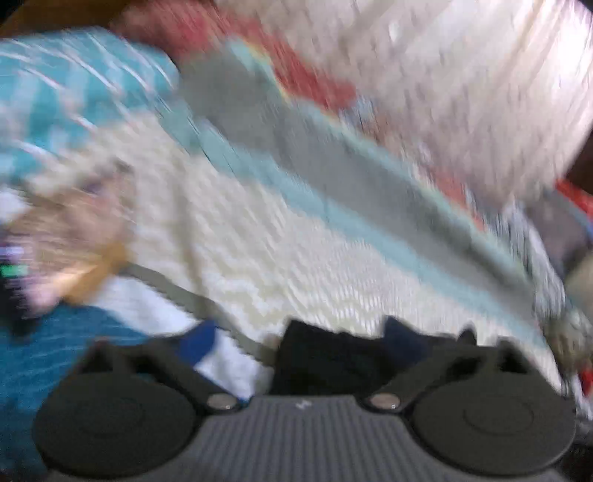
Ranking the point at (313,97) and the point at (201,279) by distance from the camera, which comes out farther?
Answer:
The more distant is the point at (313,97).
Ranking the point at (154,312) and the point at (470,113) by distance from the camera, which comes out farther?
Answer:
The more distant is the point at (470,113).
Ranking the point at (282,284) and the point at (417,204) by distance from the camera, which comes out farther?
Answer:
The more distant is the point at (417,204).
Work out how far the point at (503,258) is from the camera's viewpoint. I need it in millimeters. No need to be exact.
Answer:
742 mm from the camera.
